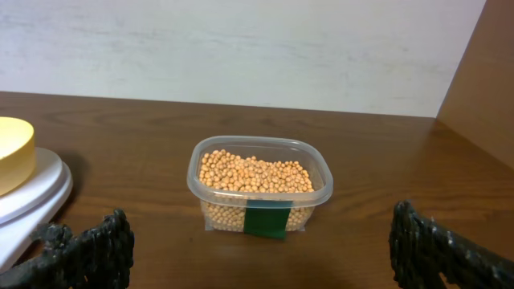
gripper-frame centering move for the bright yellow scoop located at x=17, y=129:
10.8 inches to the left / 1.5 inches down.
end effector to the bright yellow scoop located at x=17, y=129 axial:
8.0 inches.
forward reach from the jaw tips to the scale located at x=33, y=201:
5.7 inches.
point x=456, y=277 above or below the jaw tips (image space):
Below.
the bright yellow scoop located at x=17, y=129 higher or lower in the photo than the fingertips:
Higher.
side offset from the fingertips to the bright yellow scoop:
10.8 inches to the left.
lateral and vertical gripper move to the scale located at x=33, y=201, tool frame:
9.1 inches to the left / 3.8 inches down.
